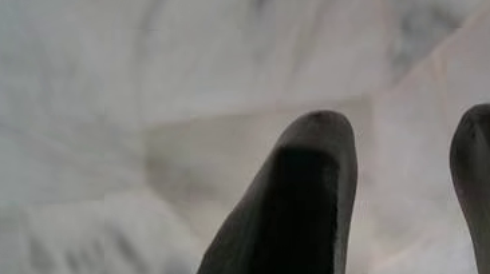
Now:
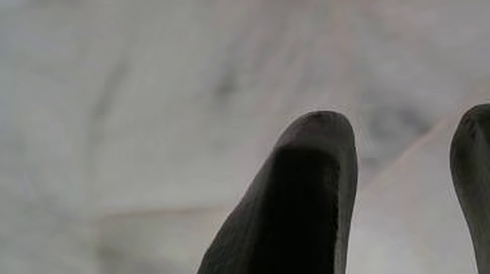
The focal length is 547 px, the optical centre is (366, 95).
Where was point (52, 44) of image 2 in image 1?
out of view
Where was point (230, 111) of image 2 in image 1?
[267, 21]
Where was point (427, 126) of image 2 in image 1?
[457, 22]
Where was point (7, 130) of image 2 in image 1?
[59, 54]
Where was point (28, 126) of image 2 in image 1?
[78, 49]
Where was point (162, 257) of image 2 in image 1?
[205, 165]
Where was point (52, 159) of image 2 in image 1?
[101, 79]
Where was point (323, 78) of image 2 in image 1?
out of view
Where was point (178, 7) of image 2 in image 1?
out of view
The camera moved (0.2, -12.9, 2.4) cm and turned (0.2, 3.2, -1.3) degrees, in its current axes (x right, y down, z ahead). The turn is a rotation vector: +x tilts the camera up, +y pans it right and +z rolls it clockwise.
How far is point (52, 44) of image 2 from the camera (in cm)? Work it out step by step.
Same point in image 1: out of view, so can't triangulate
Depth by eye ~ 81.6 cm
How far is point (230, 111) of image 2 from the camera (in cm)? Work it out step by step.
Same point in image 1: (267, 21)
Lens distortion: small
Corrected for the turn = (267, 21) rotated by (-0.2, -3.2, 1.3) degrees = (237, 19)
Shift in y = 19 - 111 = -92 px
Pixels from centre = 19 - 95 = -76 px
Depth = (focal length * move down - pixels from centre * move ahead) / shift = (547 * (-12.9) - (-76) * 2.4) / (-92) = (-7056.3 - (-182.4)) / (-92) = -6873.9 / (-92) = 74.7 cm
